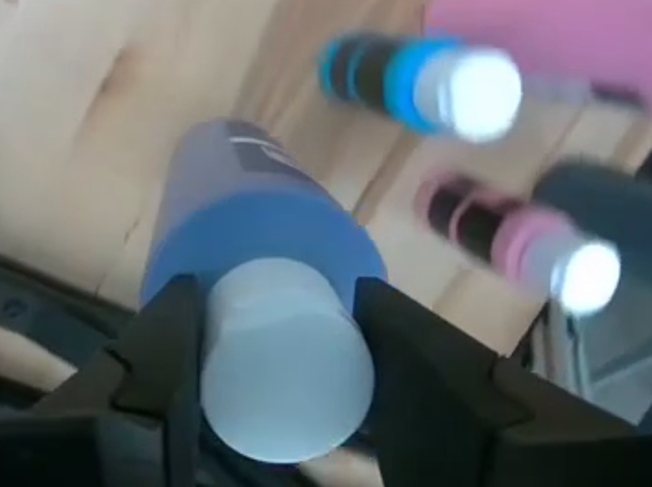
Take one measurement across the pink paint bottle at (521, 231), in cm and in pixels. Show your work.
Actual size ~ 3.1 cm
Edges: (499, 272), (536, 206)
Apparent size = sqrt((536 - 499)**2 + (272 - 206)**2) = 76 px
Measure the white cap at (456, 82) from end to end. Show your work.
Actual size ~ 3.2 cm
Edges: (425, 66), (516, 112)
Apparent size = sqrt((516 - 425)**2 + (112 - 66)**2) = 102 px
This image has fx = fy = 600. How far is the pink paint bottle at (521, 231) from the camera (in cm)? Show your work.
Distance = focal length * actual size / apparent size = 600 * 3.1 / 76 = 24.5 cm
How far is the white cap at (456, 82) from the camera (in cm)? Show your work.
Distance = focal length * actual size / apparent size = 600 * 3.2 / 102 = 18.8 cm
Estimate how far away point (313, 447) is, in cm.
9.3
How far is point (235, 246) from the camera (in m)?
0.115
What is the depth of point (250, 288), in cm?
9.8
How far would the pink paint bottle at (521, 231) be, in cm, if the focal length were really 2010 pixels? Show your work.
Distance = focal length * actual size / apparent size = 2010 * 3.1 / 76 = 82.0 cm
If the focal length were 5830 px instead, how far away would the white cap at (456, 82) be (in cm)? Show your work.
Distance = focal length * actual size / apparent size = 5830 * 3.2 / 102 = 182.9 cm
